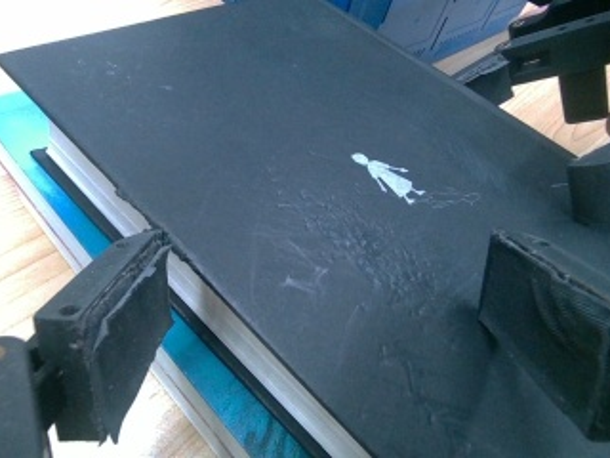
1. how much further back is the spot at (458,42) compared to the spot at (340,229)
Around 24.7 centimeters.
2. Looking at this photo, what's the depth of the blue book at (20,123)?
Around 15.2 centimeters.
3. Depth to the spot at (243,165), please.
Around 10.8 centimeters.
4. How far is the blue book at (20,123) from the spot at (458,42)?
Around 32.8 centimeters.
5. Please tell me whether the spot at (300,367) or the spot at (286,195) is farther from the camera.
The spot at (286,195).
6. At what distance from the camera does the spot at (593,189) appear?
Around 12.2 centimeters.
